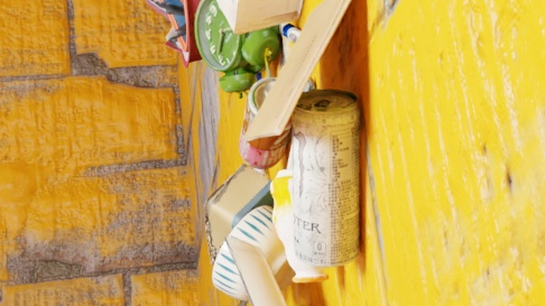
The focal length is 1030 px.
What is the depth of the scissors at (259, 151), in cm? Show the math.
Edges: (266, 78), (258, 171)
Actual size parallel to the image plane ≈ 13.0 cm
Apparent size = √((266 - 258)² + (171 - 78)²) = 93 px
Distance from the camera = focal length × actual size / apparent size = 1030 × 13.0 / 93 = 144.0 cm
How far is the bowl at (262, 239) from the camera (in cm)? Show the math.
Edges: (255, 208), (281, 289)
Actual size parallel to the image plane ≈ 10.1 cm
Apparent size = √((281 - 255)² + (289 - 208)²) = 85 px
Distance from the camera = focal length × actual size / apparent size = 1030 × 10.1 / 85 = 122.4 cm
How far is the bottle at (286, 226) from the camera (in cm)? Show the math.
Edges: (277, 172), (314, 283)
Actual size parallel to the image plane ≈ 11.2 cm
Apparent size = √((314 - 277)² + (283 - 172)²) = 117 px
Distance from the camera = focal length × actual size / apparent size = 1030 × 11.2 / 117 = 98.6 cm
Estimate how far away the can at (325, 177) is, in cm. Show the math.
Edges: (325, 89), (324, 267)
Actual size parallel to the image plane ≈ 15.3 cm
Apparent size = √((325 - 324)² + (267 - 89)²) = 178 px
Distance from the camera = focal length × actual size / apparent size = 1030 × 15.3 / 178 = 88.5 cm
